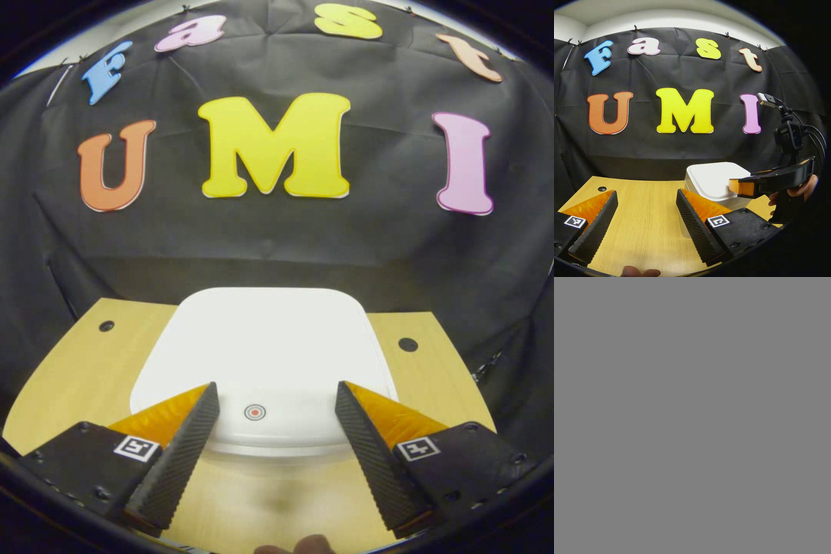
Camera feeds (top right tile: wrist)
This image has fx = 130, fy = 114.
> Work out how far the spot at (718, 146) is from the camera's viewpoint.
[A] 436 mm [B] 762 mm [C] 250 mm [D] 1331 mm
[B] 762 mm
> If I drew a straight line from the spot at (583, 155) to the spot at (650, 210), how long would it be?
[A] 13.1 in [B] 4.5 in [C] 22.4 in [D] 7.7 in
[C] 22.4 in
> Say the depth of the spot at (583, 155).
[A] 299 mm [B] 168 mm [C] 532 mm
[C] 532 mm
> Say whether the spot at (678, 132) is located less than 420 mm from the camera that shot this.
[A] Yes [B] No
[B] No
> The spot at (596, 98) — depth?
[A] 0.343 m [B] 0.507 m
[B] 0.507 m
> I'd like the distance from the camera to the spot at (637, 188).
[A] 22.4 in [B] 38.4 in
[A] 22.4 in
